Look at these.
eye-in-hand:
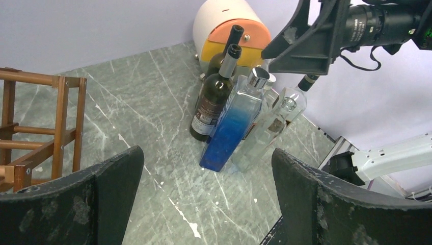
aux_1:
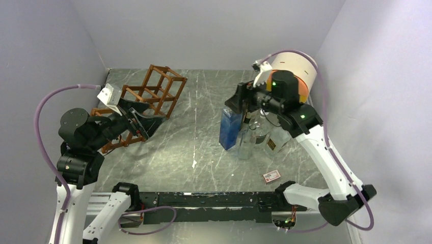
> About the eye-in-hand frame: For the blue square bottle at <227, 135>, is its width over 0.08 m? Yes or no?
no
